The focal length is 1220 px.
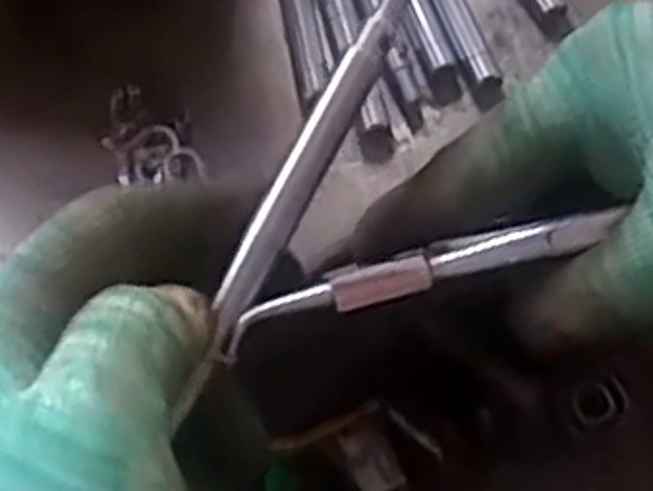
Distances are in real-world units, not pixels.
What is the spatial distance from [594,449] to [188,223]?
1.830ft

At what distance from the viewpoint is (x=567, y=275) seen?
31.8 centimetres

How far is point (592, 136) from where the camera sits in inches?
11.90

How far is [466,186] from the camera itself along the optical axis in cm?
31.7

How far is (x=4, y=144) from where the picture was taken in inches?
17.83

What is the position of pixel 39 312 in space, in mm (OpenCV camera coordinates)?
(-65, 15, 284)

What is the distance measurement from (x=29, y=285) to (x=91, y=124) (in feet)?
0.603

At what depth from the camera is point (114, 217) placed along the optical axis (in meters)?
0.302

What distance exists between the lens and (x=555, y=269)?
0.320m

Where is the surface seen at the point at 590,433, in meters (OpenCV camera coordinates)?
(0.174, 0.123, 0.812)

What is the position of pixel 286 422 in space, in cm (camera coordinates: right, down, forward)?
(-2.5, 11.1, 79.0)

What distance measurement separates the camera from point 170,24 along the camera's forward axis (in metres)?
0.469

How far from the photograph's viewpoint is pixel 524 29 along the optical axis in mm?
450

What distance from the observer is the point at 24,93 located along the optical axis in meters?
0.452
